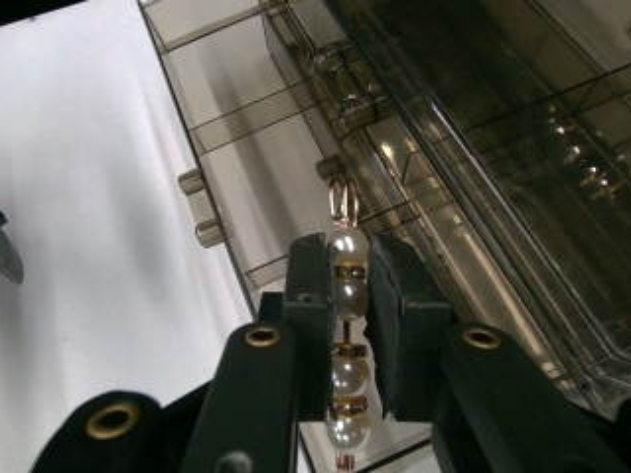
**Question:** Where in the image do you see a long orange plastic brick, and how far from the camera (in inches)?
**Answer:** Not visible

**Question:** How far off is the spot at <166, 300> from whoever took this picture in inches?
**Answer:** 8.3

